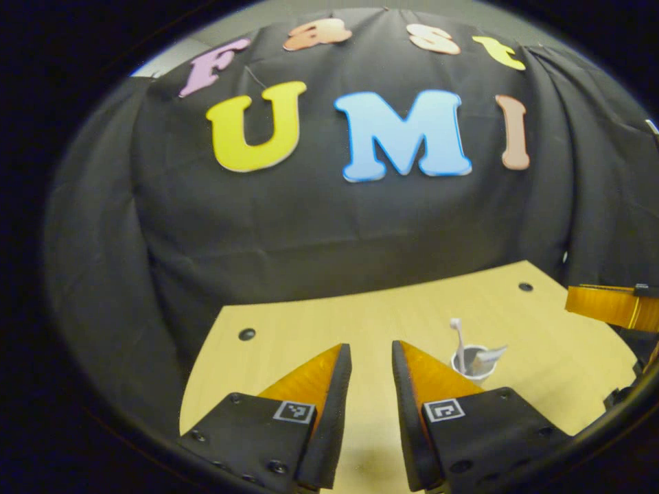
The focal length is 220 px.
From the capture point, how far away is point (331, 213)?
65.1 centimetres

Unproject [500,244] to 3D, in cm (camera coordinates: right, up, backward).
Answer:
(66.6, 1.3, -66.2)

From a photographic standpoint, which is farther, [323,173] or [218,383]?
[323,173]

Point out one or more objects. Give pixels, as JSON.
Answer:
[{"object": "cup", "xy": [473, 363]}]

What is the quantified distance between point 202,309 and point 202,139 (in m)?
0.756

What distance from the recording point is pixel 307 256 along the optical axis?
702mm

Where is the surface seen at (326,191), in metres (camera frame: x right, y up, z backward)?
(-0.013, 0.188, -0.628)

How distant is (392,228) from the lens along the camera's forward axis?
65.7 cm

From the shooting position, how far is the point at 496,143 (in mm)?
514

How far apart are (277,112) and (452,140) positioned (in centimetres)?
55.7

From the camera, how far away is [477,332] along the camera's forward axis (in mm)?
412

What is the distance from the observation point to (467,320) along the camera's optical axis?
0.463 m

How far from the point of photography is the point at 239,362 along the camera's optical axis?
47.6cm

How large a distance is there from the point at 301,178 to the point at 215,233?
360 millimetres

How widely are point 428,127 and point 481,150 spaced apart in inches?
8.55

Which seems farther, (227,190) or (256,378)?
(227,190)

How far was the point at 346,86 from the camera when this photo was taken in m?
0.503
